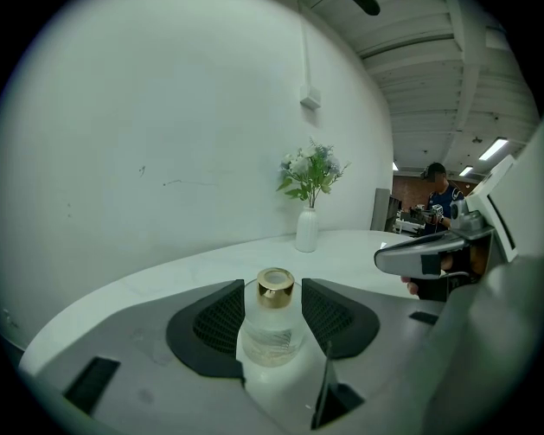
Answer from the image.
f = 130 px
Query: Give me the depth of point x=217, y=123. Answer in mm. No need to be exact.
Result: It's about 289 mm away.
Query: Less than 600 mm from the camera: is that where point x=294, y=246 is?
Result: Yes
Query: Is point x=303, y=271 or point x=291, y=178 the nearer one?
Result: That would be point x=303, y=271.
Query: If I'm looking through this camera, how far away is point x=242, y=227, in mm? No need to be exact.
Result: It's roughly 387 mm from the lens.
Query: Give me the depth of point x=153, y=255. Answer in mm. No need to be exact.
Result: Around 261 mm.
